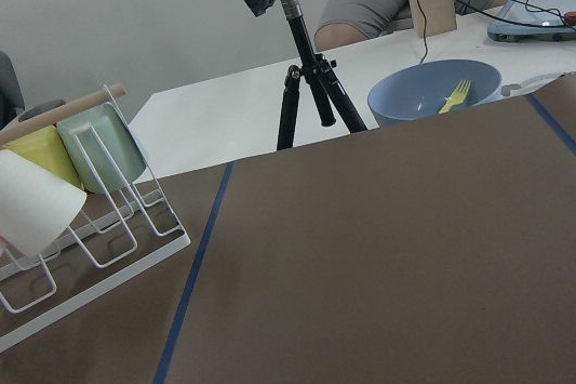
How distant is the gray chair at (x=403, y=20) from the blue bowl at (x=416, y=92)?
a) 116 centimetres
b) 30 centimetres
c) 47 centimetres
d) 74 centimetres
d) 74 centimetres
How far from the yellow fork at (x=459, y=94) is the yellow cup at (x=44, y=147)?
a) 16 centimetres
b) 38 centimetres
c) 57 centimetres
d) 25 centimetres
c) 57 centimetres
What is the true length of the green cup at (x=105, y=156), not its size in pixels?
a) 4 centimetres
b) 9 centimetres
b) 9 centimetres
